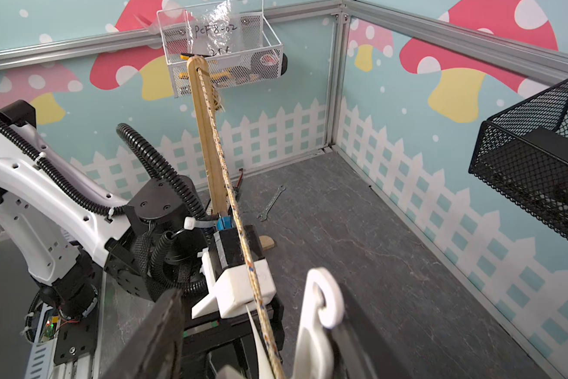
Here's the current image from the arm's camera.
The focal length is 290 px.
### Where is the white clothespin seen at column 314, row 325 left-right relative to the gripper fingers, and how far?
right: 1.6 cm

